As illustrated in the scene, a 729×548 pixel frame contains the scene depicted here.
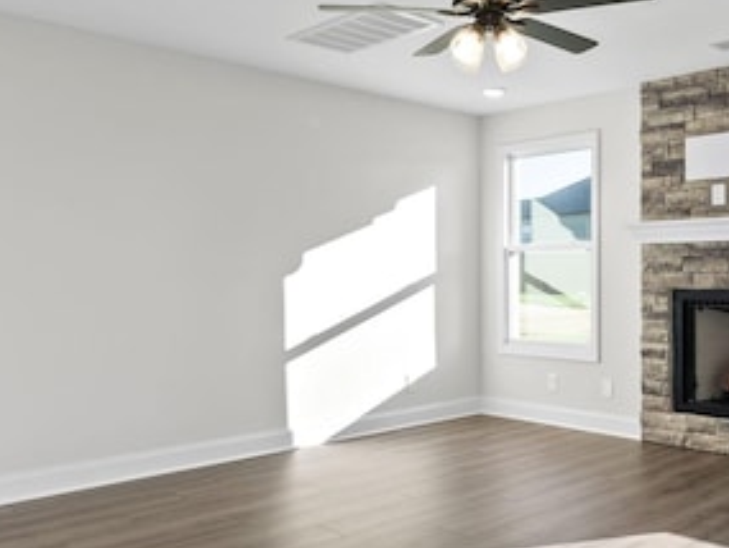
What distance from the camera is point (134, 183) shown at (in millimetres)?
5011

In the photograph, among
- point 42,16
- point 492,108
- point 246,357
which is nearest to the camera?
point 42,16

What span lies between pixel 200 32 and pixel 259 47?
0.38 meters

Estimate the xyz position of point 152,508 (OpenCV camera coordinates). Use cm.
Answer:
(-106, 121, 430)

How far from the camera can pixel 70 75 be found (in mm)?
4788

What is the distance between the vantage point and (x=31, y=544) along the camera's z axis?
3824mm

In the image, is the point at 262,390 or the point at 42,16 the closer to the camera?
the point at 42,16

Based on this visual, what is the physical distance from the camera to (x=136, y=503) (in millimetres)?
4415

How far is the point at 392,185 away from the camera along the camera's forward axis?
618 cm

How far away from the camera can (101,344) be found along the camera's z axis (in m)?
4.89

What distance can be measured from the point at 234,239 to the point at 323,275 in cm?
74

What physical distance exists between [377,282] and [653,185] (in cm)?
223

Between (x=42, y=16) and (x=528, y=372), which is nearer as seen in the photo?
(x=42, y=16)

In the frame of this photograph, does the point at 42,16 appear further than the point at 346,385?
No

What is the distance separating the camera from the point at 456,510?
3.96 metres

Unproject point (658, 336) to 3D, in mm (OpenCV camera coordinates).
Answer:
(2134, 457, 5342)

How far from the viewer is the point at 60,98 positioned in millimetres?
4757

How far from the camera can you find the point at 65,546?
12.3 feet

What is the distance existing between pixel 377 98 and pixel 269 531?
3481 millimetres

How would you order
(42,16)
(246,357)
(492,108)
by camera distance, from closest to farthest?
(42,16)
(246,357)
(492,108)

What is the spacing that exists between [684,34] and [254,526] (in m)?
3.56

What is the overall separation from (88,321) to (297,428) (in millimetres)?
1600

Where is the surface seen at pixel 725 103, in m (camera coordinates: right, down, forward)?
(2.45, -1.16, 4.92)
